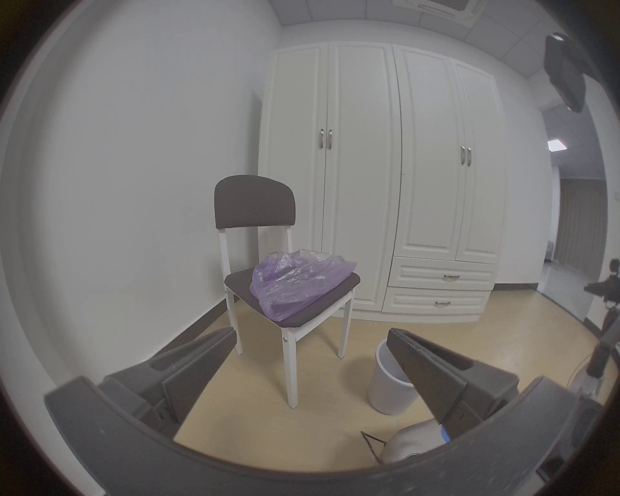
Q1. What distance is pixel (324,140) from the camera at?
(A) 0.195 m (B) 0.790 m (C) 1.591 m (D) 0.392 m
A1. B

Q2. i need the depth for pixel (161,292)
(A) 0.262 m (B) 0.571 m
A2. B

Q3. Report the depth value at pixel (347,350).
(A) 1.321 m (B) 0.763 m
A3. B

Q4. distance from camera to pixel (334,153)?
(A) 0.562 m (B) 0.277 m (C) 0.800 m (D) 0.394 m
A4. C

